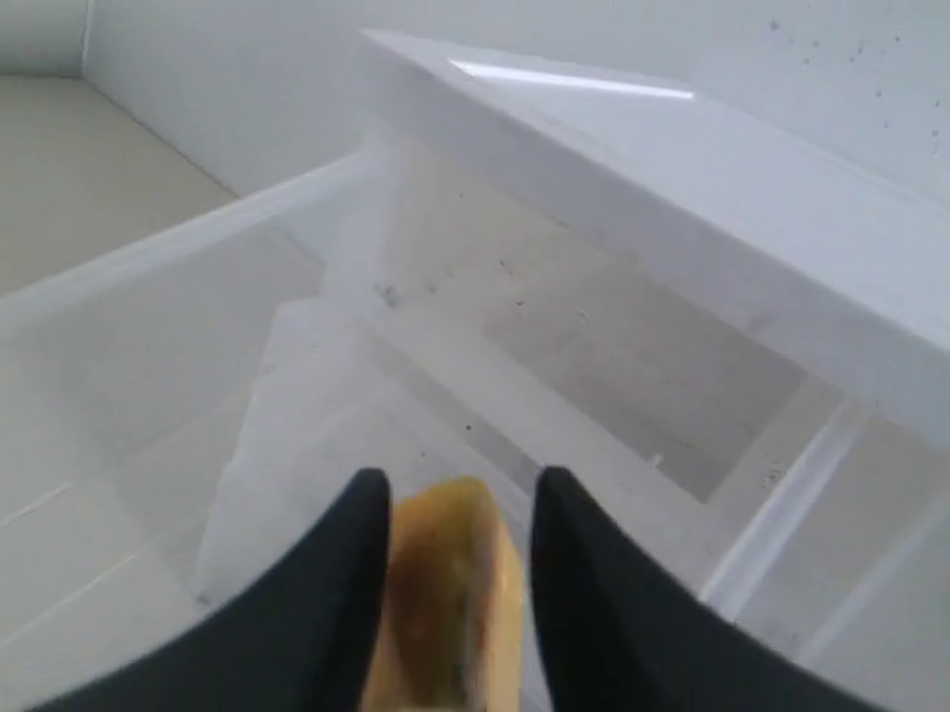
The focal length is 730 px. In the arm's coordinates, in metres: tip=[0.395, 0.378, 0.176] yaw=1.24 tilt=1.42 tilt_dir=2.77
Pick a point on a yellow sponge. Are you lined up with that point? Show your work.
Yellow sponge: pixel (443, 586)
Where the gripper would land, going straight down: below the image
Gap right in the image ≈ -0.004 m
Gap up in the image ≈ -0.013 m, ignoring height (the point only appears above the landing spot because of the viewpoint)
Image right, in the arm's axes = (cos(yaw), sin(yaw)) = (cos(1.24), sin(1.24)) = (0.325, 0.946)
Image up, in the arm's axes = (-sin(yaw), cos(yaw)) = (-0.946, 0.325)
Move = gap right × image right + gap up × image up = -0.004 × (0.325, 0.946) + (-0.013) × (-0.946, 0.325) = (0.011, -0.008) m
Goal = tip + move = (0.395, 0.378) + (0.011, -0.008) = (0.406, 0.370) m
Distance to move = √(0.011² + (-0.008)²) = 0.014 m
Lined up (within 0.02 m)? 0.014 < 0.02, so yes
